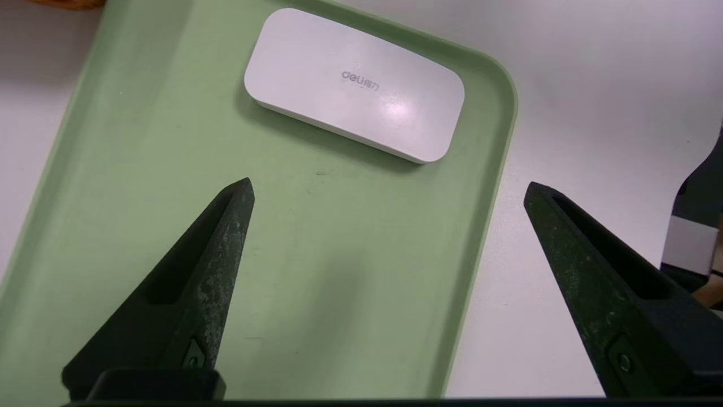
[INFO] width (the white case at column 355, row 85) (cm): 6
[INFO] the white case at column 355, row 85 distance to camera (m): 0.21
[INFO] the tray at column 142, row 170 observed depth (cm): 23
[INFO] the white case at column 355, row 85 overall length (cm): 13
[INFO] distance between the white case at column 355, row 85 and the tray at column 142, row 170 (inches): 6
